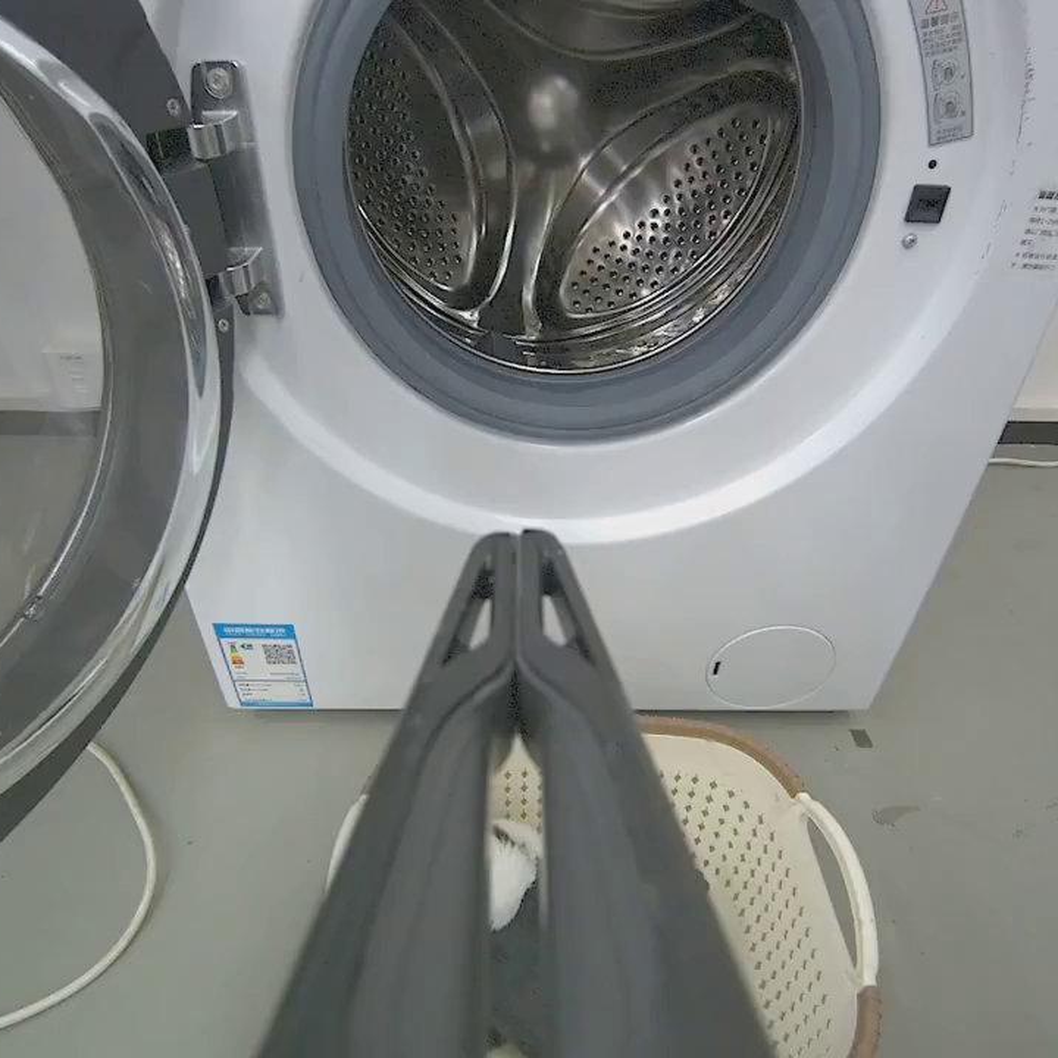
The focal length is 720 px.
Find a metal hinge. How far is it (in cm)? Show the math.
Position in the image: (219, 85)
Edges: (208, 61), (250, 314)
Apparent size = √((250 - 208)² + (314 - 61)²) = 256 px
True size ≈ 13.8 cm
Depth = focal length · true size / apparent size = 720 · 13.8 / 256 = 38.8 cm
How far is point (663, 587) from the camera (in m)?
0.574
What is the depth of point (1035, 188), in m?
0.395
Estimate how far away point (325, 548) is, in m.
0.544
